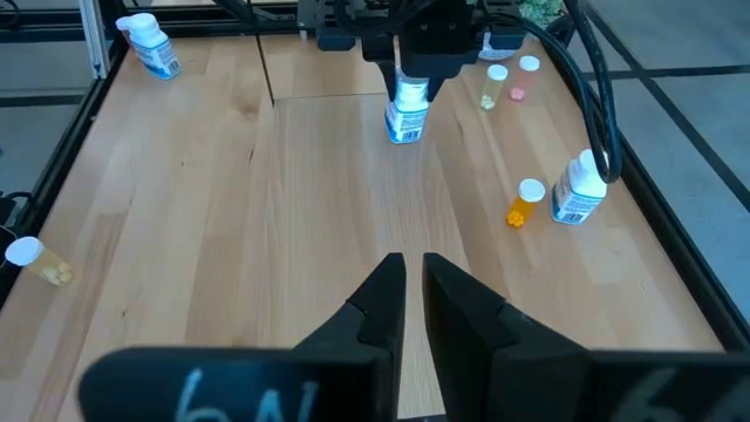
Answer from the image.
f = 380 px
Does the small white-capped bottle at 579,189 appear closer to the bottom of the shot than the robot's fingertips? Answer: No.
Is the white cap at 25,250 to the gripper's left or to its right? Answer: In the photo, the white cap at 25,250 is found to the left of the gripper.
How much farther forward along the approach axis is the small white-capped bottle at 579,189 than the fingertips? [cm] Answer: Along the tool axis, the small white-capped bottle at 579,189 sits beyond the tool tip by 29.1cm.
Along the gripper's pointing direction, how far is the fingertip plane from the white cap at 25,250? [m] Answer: The remaining forward travel before the fingers are even with the white cap at 25,250 is 0.218m.
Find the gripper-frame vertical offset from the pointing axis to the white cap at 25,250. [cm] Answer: The TCP, moving up or down in the tool frame to center on the white cap at 25,250, needs to go 10.4cm down.
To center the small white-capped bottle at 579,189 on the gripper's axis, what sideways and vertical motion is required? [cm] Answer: In the tool frame, pointing the fingers straight at the small white-capped bottle at 579,189 calls for a shift of 21.1cm to the right and 6.7cm down.
